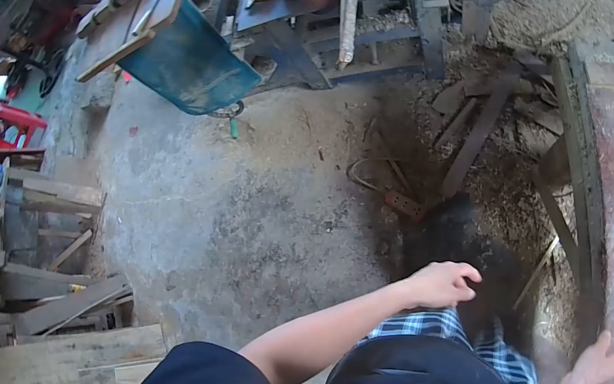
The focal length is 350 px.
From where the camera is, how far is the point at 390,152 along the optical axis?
1326mm

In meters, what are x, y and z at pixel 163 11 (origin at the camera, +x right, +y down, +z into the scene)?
(-0.400, -0.487, 0.801)

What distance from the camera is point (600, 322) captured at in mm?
484

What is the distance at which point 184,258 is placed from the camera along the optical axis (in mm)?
1604

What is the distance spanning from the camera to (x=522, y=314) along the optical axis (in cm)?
104.2

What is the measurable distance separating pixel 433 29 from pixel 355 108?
0.475 metres

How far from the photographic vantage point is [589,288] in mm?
550

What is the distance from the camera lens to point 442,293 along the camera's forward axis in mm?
426

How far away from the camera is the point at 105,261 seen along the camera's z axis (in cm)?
184.0

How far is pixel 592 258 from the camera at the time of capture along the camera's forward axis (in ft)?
1.793

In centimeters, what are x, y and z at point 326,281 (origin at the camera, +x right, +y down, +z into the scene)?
(7.4, 34.1, 133.0)

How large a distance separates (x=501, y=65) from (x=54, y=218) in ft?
8.712

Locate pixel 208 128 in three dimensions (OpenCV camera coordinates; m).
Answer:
(-0.503, -0.329, 1.732)

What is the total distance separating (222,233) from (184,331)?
0.504 meters

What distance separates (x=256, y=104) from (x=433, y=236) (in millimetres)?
965

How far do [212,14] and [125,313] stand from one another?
1606 mm

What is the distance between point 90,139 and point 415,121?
2166 millimetres

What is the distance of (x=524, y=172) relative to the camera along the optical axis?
3.547ft
